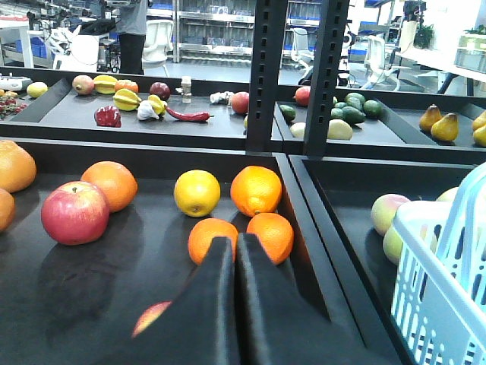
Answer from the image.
For alignment with the basket at (x=439, y=296), how should the TCP move sideways and vertically in the tool frame?
Answer: 19.3 cm to the right, then 17.1 cm down
how much further does the gripper need to advance to be level with the basket at (x=439, y=296)
Answer: 18.0 cm
